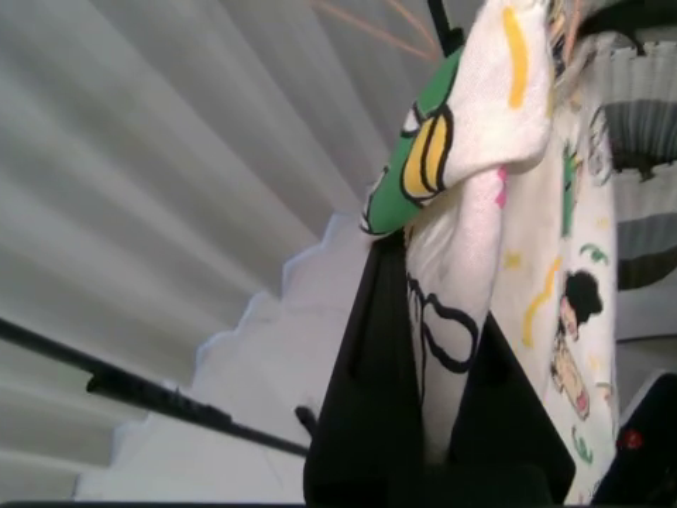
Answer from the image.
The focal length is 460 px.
What's the distance to the spot at (103, 107) from the camera position in inches? Return JSON.

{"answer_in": 42.0}

The spot at (165, 367) and the spot at (41, 225): which is further from the camera? Return JSON.

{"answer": "spot at (165, 367)"}

Compute the norm of the vector from the spot at (41, 225) to the spot at (641, 143). I need it in inches. Return JSON.

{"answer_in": 56.1}

